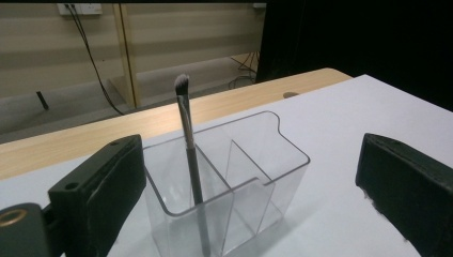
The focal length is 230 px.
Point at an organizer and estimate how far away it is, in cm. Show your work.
Pixel: (252, 164)
Opposite edges: (209, 127), (244, 242)
Size in the image = √((244 - 209)² + (242 - 127)²) = 120 px
Actual size ≈ 10.9 cm
Depth = focal length × actual size / size in the image = 230 × 10.9 / 120 = 20.9 cm
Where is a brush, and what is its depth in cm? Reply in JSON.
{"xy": [182, 82], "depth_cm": 16.4}
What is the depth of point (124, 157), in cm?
7.3
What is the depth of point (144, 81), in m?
1.791
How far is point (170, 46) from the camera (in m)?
1.467
